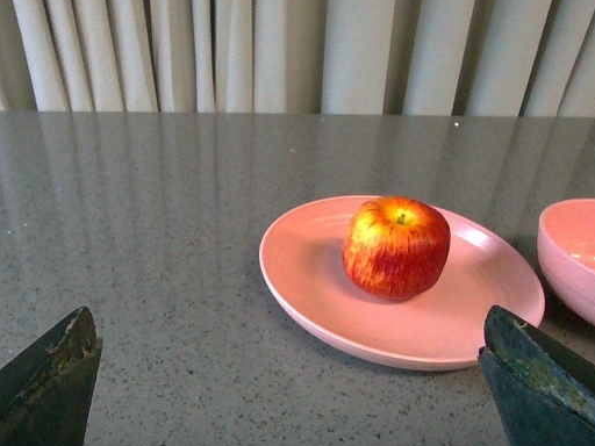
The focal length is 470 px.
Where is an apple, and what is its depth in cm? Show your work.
Location: (396, 241)
Edge pixels: (345, 233), (446, 262)
Apparent size = sqrt((446 - 345)^2 + (262 - 233)^2) = 105 px
Physical size: about 6.8 cm
Depth = focal length * physical size / apparent size = 470 * 6.8 / 105 = 30.4 cm
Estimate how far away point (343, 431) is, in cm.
24.1
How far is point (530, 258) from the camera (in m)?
0.382
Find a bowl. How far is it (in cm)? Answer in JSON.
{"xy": [574, 229], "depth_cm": 36.3}
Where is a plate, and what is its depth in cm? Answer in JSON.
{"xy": [430, 331], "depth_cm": 30.2}
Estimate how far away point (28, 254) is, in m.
0.388
